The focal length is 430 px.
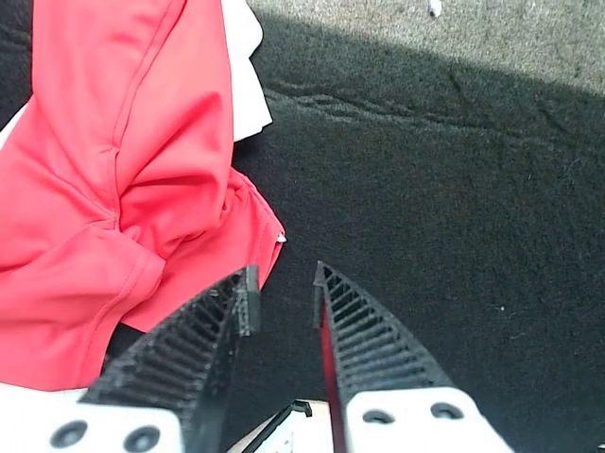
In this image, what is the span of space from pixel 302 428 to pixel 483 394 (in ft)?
0.41

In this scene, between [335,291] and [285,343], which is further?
[285,343]

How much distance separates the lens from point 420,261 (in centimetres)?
28.1

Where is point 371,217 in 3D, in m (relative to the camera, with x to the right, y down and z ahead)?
(0.052, -0.001, 0.278)

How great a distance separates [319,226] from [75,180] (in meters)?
0.15

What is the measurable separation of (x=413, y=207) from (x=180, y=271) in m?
0.16

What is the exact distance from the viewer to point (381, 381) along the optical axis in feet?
0.28

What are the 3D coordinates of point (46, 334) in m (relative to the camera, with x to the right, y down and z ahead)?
(-0.149, 0.070, 0.263)

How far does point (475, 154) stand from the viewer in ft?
0.89

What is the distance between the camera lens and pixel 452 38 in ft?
0.88

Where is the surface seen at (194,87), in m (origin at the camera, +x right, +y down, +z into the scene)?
(-0.053, -0.072, 0.234)

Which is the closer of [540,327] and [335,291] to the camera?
[335,291]

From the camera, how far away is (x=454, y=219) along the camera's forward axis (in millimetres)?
277

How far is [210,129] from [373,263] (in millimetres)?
134

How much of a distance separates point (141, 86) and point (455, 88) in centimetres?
18.8

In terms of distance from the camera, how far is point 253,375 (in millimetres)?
295

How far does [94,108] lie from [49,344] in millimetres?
146

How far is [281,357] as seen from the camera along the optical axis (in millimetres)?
293

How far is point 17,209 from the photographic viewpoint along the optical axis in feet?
0.81

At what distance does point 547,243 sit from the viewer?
27.6 centimetres

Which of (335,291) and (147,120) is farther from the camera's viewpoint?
(147,120)
